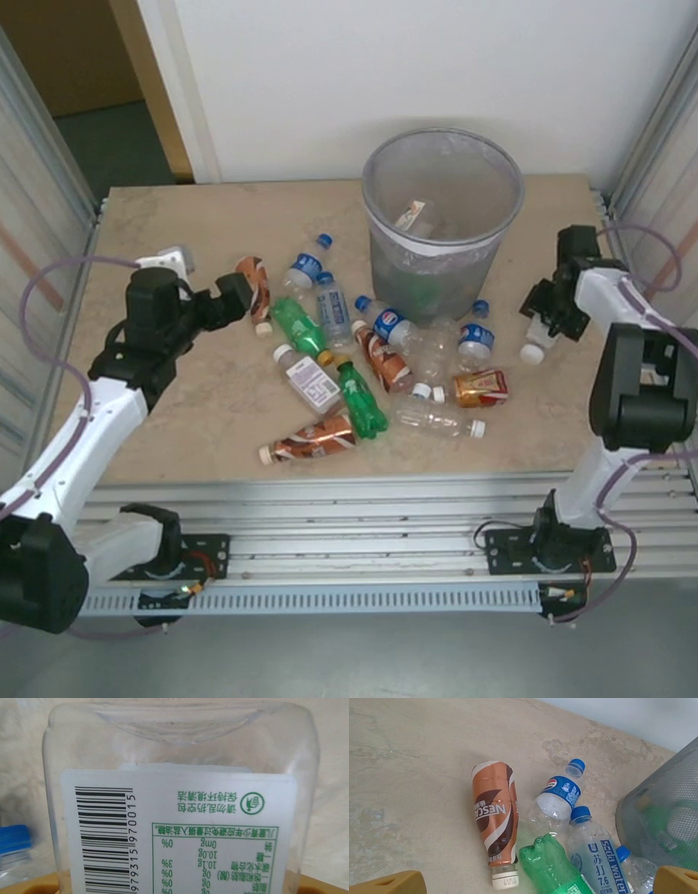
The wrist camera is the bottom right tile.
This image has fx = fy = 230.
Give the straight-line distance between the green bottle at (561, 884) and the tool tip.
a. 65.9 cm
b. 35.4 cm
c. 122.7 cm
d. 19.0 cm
d
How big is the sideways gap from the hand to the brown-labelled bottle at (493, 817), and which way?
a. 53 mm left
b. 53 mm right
a
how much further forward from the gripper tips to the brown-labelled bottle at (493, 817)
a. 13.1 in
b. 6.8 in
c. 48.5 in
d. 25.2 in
b
